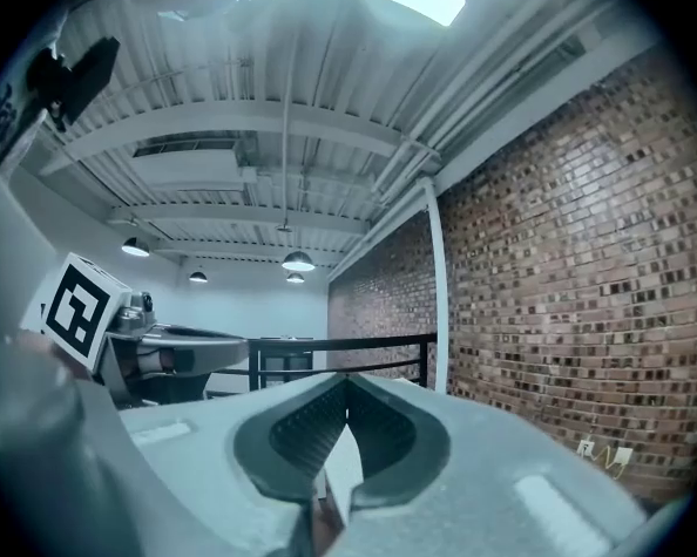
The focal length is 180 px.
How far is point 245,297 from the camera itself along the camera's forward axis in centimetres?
545.6

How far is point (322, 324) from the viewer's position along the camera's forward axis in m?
6.11

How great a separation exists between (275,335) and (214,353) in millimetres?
6182

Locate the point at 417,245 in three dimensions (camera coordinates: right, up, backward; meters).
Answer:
(0.802, 0.389, -2.004)

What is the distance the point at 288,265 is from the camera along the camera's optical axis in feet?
8.57

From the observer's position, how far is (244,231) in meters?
3.73

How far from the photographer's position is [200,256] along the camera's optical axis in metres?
5.07

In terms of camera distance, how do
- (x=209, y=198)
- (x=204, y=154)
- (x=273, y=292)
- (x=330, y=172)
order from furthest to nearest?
(x=273, y=292)
(x=209, y=198)
(x=330, y=172)
(x=204, y=154)

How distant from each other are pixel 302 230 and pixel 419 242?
2702mm

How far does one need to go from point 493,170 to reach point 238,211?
3.44 metres

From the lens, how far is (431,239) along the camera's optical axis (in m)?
1.78

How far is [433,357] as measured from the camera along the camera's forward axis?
157.1cm

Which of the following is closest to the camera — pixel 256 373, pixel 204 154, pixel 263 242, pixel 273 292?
pixel 256 373

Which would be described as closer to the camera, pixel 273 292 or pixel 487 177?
pixel 487 177

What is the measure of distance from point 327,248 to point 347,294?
1448 mm

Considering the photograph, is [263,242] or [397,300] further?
[263,242]

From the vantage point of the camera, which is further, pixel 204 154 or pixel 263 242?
pixel 263 242

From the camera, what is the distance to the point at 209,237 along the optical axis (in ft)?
12.83

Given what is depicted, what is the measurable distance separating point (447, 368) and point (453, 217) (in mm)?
1397

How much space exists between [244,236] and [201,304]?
3203 mm

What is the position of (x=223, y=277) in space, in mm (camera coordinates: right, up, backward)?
(-4216, 71, -5319)

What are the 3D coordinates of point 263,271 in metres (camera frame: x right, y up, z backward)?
(-2.917, 0.256, -5.789)

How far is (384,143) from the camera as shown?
1.43 m
